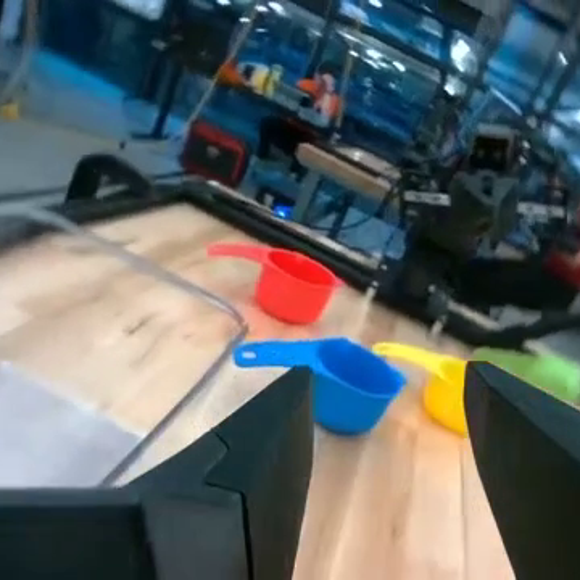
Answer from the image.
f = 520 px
How far must the arm move sideways so the gripper is aligned with the yellow measuring cup at pixel (443, 387)? Use a full sentence.
Lining my fingers up with the yellow measuring cup at pixel (443, 387) takes a sideways move of 8.9 cm to the right.
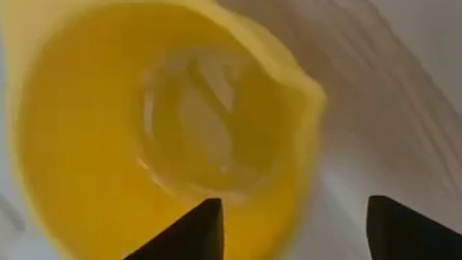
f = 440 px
How far must the arm move sideways so the gripper is aligned with the yellow measuring cup? Use a full sentence.
Lining my fingers up with the yellow measuring cup takes a sideways move of 3.9 cm to the left.
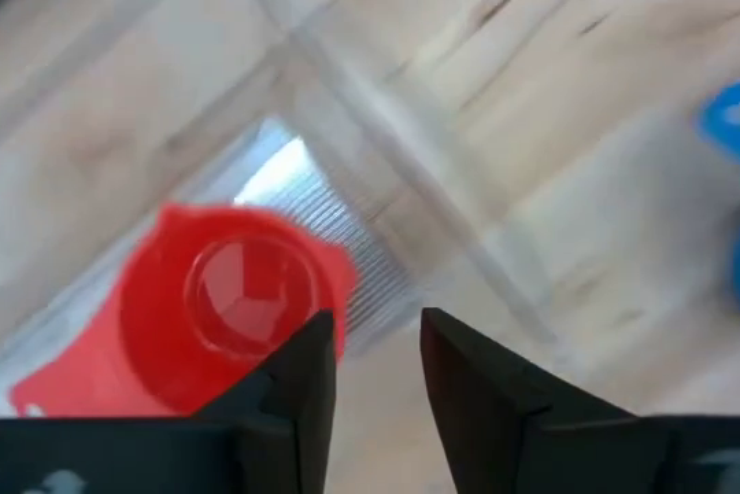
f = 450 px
How far must the arm move sideways so the gripper is aligned with the red cup? Use a full sentence.
Lining my fingers up with the red cup takes a sideways move of 5.9 cm to the left.
